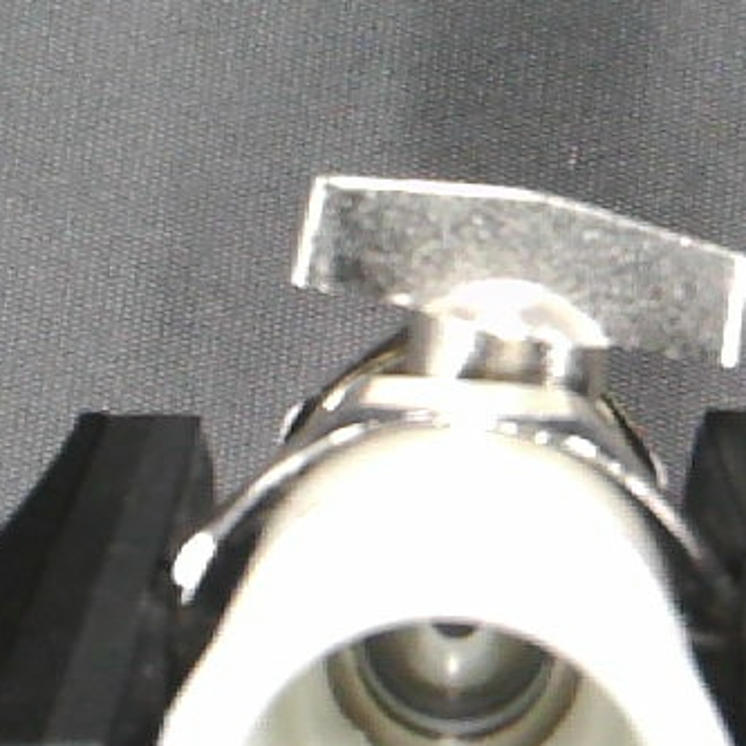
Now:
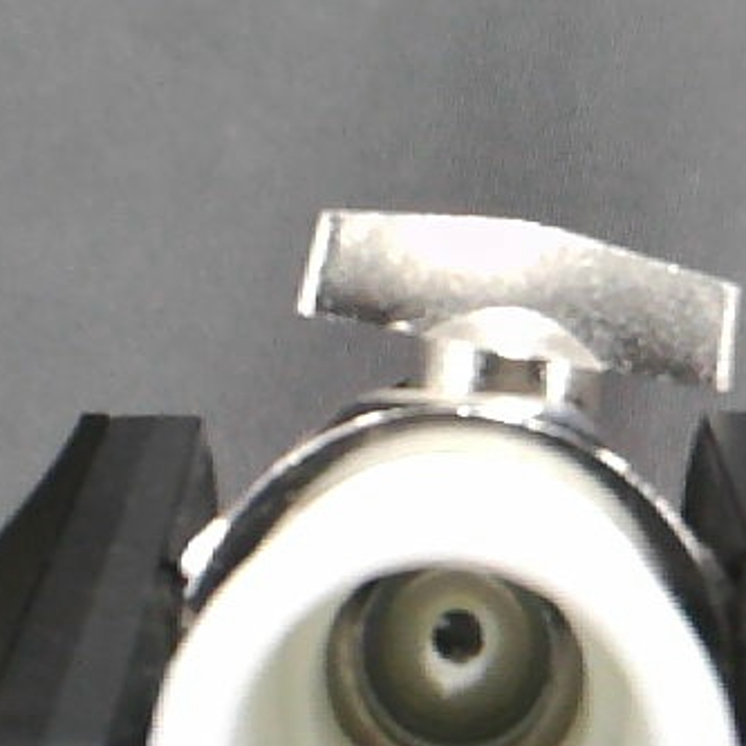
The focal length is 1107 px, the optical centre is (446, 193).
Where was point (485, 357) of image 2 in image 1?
moved
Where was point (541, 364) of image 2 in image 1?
moved
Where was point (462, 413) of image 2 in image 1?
moved
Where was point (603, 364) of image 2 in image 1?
moved
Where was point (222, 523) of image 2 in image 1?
on the gripper
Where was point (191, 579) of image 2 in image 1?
moved
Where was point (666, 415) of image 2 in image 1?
[716, 100]
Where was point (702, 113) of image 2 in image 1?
out of view
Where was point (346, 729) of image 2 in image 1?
moved
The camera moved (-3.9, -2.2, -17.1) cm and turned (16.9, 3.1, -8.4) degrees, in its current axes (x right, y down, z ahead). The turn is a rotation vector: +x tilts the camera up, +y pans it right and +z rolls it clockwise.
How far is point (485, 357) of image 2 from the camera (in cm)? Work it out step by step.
Same point in image 1: it moved, so can't triangulate
Depth by eye ≈ 12.0 cm
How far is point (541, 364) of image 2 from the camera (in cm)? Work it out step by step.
Same point in image 1: it moved, so can't triangulate
Depth by eye ≈ 12.0 cm
